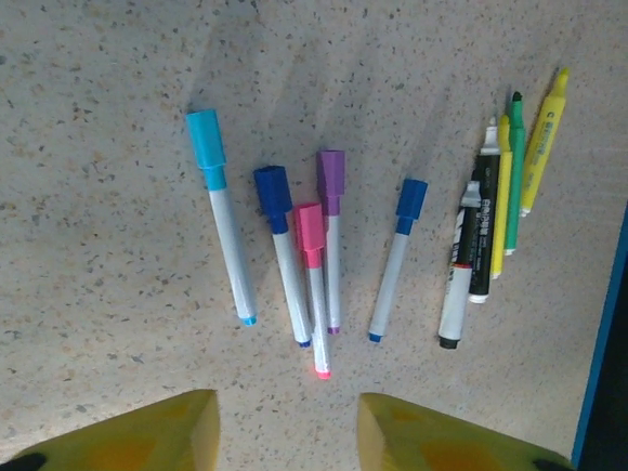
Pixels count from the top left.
- Should the camera pan left to bring the light blue cap at pixel (203, 123) to the centre of the shot?
- Yes.
- If the light blue cap at pixel (203, 123) is handed over to where the purple cap at pixel (330, 159) sits, which way does it travel in the image, left or right?
- Right.
- Trimming the image from the bottom edge upward, which of the light blue cap at pixel (203, 123) or the pink cap at pixel (309, 219) stays visible longer?
- The light blue cap.
